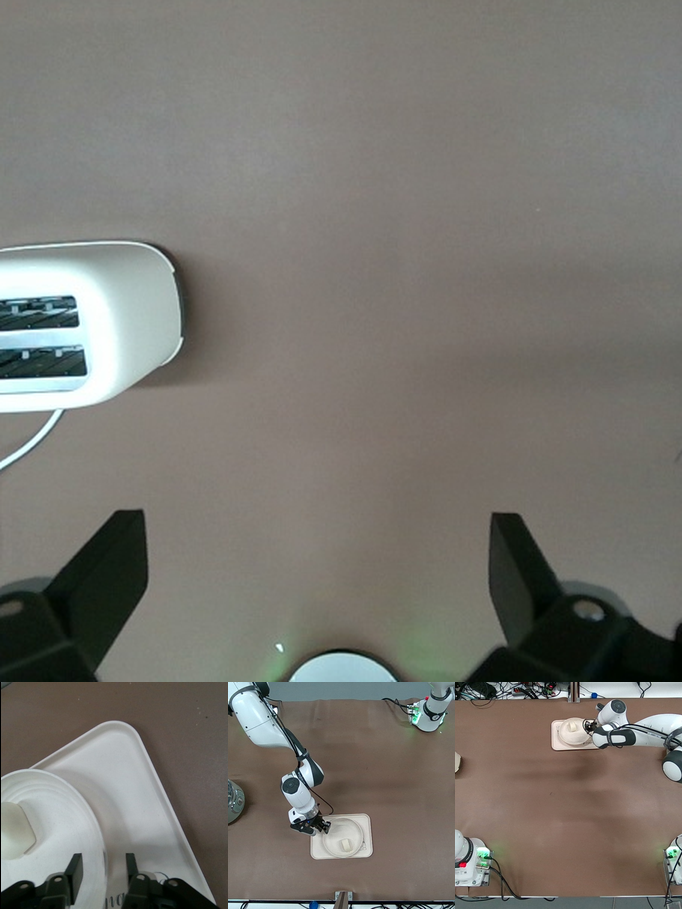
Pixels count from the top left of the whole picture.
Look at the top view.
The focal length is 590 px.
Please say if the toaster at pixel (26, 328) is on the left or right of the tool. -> left
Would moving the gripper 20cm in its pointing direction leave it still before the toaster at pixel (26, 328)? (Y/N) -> Y
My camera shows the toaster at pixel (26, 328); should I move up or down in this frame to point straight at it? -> up
